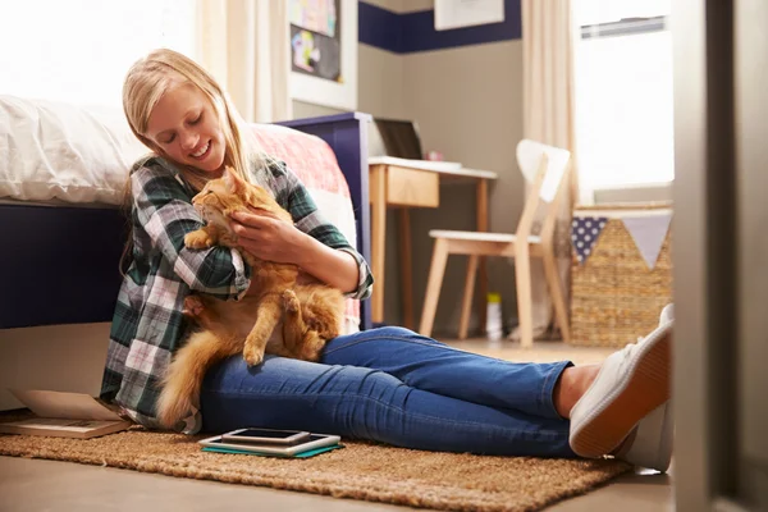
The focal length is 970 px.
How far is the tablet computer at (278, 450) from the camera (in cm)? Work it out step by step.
Opposite edges: (200, 445), (340, 443)
Real span ≈ 22.3 cm
Apparent span = √((340 - 200)² + (445 - 443)²) = 140 px
Distance = focal length × real span / apparent span = 970 × 22.3 / 140 = 154.5 cm
